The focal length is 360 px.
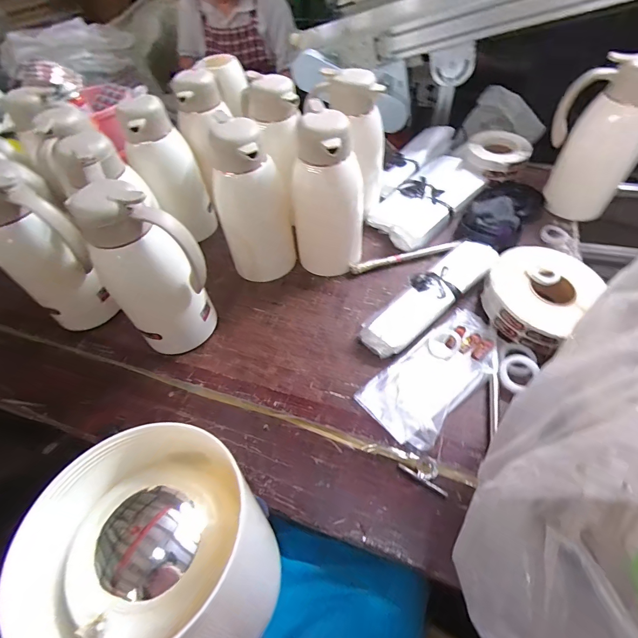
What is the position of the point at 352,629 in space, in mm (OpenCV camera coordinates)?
(41, 379, 437)

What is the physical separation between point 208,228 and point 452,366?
22.75 inches

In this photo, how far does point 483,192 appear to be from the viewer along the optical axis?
2.691ft

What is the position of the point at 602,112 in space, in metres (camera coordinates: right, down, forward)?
(0.541, -0.394, 0.682)

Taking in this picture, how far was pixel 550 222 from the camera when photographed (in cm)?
78.5

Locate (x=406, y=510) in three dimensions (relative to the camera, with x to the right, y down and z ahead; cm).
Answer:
(11.7, 25.7, 48.1)

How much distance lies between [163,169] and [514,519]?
730mm

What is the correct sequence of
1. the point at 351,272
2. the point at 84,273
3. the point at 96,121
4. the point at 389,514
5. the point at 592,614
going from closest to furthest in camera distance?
the point at 592,614 → the point at 389,514 → the point at 84,273 → the point at 351,272 → the point at 96,121

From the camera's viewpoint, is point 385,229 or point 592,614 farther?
point 385,229

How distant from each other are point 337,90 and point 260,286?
39.9 cm

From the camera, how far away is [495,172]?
0.86m

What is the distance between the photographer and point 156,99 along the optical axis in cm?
64.3

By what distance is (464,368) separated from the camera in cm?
58.3

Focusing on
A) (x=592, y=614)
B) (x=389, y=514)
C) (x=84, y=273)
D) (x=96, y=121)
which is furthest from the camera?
(x=96, y=121)

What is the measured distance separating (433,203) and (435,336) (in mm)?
331

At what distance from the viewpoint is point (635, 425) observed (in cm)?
27.3

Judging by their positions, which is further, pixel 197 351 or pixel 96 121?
pixel 96 121

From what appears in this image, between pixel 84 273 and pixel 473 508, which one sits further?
pixel 84 273

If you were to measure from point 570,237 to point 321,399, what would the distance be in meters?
0.63

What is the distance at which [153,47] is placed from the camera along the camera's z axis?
1.37 m

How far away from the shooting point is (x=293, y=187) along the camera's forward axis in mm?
634

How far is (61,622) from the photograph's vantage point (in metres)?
0.22
